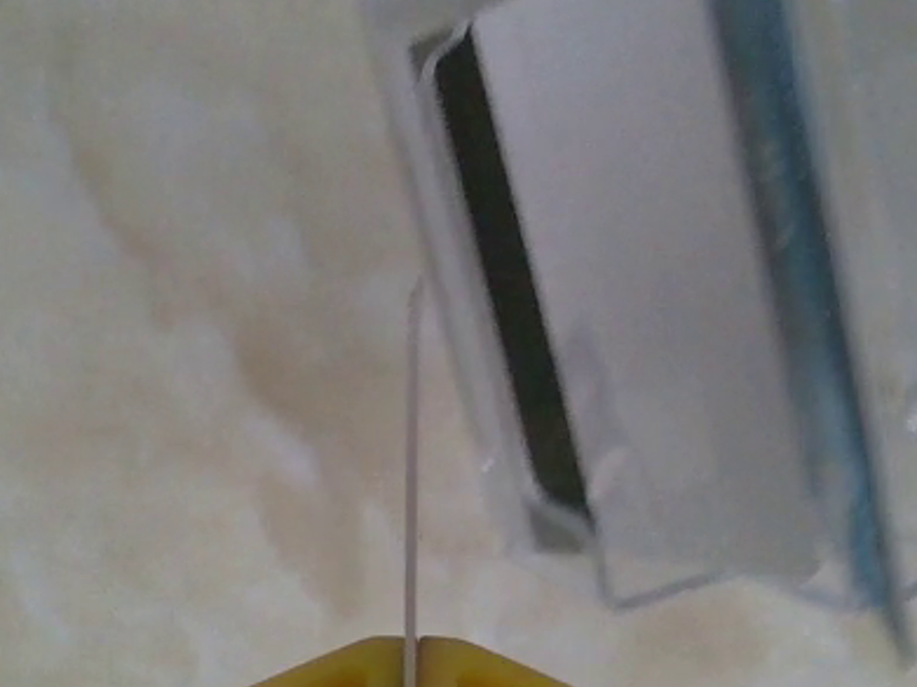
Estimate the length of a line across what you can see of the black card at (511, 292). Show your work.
Real size ≈ 7.4 cm
Edge pixels: (451, 47), (566, 512)
Apparent size = √((566 - 451)² + (512 - 47)²) = 479 px
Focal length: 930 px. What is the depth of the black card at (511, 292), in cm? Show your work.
Depth = focal length · real size / apparent size = 930 · 7.4 / 479 = 14.4 cm
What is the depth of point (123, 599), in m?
0.150
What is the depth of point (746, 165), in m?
0.113
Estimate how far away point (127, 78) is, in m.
0.142
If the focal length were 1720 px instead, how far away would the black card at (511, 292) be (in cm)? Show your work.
Depth = focal length · real size / apparent size = 1720 · 7.4 / 479 = 26.6 cm
